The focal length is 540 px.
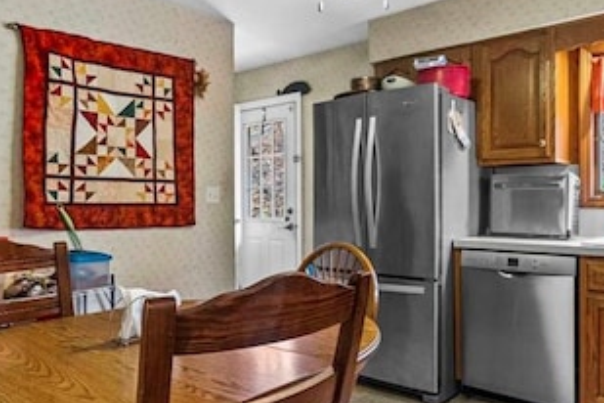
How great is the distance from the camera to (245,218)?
5.58 metres

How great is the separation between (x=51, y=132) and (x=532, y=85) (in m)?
2.78

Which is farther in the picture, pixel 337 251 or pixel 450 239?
pixel 450 239

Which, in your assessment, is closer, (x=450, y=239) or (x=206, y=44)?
(x=450, y=239)

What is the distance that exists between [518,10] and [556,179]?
1043 mm

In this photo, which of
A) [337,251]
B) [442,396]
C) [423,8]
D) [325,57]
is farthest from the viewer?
[325,57]

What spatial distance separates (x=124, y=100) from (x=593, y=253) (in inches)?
109

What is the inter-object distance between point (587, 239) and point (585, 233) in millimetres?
125

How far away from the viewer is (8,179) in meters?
2.91

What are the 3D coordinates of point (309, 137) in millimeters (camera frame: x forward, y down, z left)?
(5095, -603, -85)

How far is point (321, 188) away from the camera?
11.6ft

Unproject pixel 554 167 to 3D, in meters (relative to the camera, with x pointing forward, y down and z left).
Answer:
(3.20, -0.21, -1.54)

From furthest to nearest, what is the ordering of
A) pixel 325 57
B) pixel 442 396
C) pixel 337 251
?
pixel 325 57 > pixel 442 396 > pixel 337 251

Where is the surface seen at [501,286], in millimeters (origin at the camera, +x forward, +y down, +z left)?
(2890, 466, -1097)

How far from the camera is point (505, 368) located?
2868mm

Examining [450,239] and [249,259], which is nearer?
[450,239]

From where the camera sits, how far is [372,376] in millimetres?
3292

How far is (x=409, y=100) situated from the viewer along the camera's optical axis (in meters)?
3.09

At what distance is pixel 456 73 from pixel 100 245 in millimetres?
2418

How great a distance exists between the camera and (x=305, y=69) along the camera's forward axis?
16.7ft

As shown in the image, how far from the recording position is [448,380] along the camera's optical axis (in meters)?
3.04

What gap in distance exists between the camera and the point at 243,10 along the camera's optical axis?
379 centimetres

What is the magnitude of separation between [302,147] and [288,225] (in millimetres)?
761
